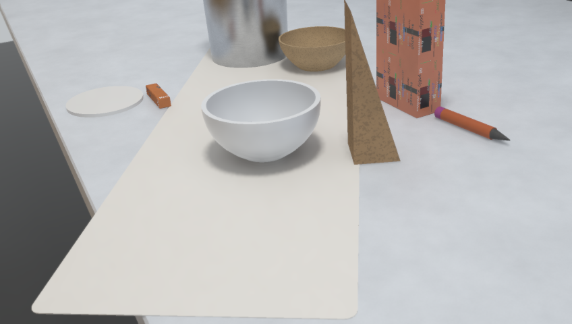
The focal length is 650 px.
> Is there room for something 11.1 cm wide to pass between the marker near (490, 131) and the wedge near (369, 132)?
no
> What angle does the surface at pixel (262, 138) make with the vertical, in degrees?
11
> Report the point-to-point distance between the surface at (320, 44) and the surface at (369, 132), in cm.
32.6
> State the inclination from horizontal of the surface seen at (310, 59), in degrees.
61
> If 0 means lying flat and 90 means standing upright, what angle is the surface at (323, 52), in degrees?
74
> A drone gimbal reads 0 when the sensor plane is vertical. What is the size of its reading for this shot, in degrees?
27
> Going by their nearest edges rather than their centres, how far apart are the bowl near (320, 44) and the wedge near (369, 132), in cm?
19.5
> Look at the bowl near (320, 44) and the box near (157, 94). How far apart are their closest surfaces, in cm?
16.1
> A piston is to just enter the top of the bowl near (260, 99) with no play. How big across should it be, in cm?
10.3
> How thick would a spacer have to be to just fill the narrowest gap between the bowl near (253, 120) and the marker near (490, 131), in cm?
13.2
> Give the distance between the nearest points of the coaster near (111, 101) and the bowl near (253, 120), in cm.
16.1
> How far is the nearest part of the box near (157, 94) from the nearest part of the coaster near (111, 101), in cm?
0.5
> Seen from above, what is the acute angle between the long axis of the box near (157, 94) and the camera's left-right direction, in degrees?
64
